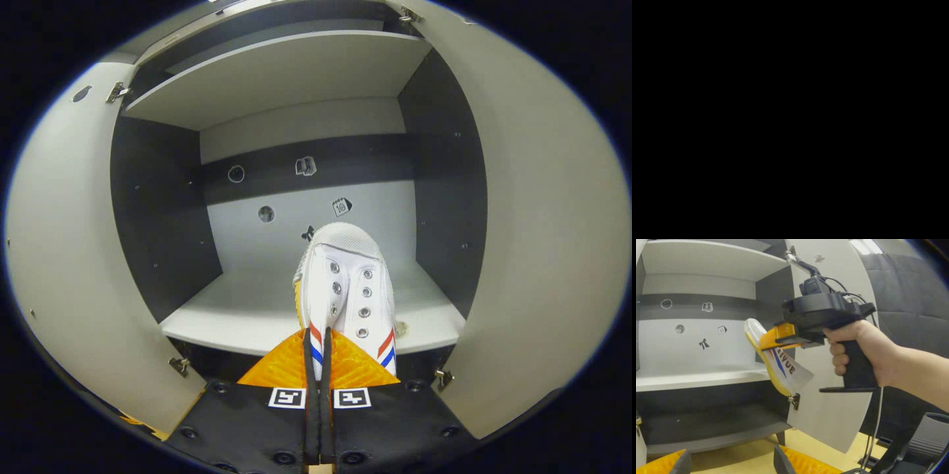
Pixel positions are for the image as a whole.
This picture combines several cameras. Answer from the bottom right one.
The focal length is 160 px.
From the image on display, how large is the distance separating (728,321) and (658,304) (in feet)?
0.90

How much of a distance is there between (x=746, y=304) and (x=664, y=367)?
0.42 m

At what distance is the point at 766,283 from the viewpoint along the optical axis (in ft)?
1.95

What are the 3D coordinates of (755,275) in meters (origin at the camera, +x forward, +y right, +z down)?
(0.577, -0.117, -0.383)

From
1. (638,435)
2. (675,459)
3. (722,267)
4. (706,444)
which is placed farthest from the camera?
(722,267)

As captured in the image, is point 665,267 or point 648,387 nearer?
point 648,387

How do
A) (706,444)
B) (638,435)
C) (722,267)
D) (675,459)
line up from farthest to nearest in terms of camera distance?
1. (722,267)
2. (706,444)
3. (638,435)
4. (675,459)

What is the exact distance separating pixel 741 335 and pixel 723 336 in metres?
0.08

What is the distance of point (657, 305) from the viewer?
0.37 metres

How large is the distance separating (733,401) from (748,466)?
1.052 feet

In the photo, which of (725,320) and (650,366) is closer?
(650,366)

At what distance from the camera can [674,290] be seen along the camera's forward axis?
0.41 meters

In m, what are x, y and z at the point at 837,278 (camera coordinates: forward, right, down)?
(0.384, 0.144, -0.235)

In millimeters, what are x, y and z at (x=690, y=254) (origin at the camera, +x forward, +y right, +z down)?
(336, -268, -389)

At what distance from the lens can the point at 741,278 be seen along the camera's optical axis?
589 millimetres

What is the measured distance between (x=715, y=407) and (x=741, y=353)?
0.27m

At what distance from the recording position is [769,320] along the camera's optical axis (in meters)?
0.59

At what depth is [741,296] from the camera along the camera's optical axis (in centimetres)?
60.5

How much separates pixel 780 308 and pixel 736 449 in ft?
1.92

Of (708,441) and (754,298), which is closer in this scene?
(708,441)

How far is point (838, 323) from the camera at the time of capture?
8.41 inches

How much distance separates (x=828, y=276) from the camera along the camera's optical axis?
40.0 centimetres

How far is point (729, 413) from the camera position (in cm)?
50.9
